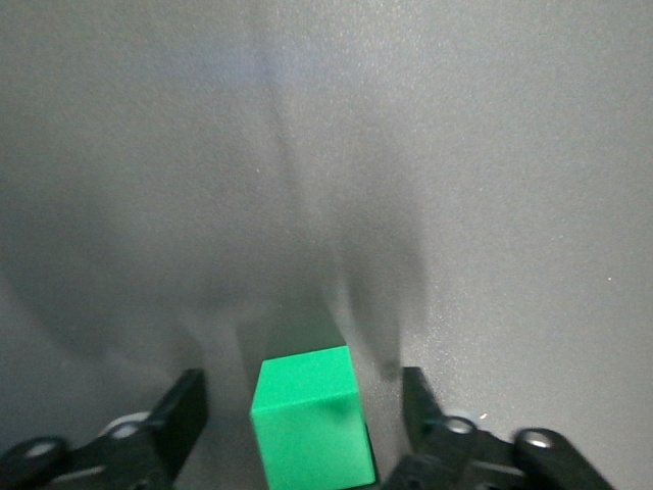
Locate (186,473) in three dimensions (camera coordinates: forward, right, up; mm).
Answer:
(172, -63, -98)

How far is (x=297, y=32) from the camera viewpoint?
0.142m

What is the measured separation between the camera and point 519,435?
103mm

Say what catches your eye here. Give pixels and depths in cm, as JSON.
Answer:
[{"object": "green cube", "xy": [309, 425], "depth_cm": 12.5}]

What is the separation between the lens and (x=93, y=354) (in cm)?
16.0

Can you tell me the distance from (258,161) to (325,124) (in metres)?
0.029

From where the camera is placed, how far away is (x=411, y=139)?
151 mm

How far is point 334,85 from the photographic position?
0.480 ft

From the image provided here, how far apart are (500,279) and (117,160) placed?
0.158 metres

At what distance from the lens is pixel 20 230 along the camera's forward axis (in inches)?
5.90

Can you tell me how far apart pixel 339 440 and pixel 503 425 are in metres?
0.091

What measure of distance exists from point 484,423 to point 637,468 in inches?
3.08

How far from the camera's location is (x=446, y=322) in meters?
0.165

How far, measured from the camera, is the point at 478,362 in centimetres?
16.9

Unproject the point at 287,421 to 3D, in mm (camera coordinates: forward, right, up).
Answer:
(125, -13, -54)
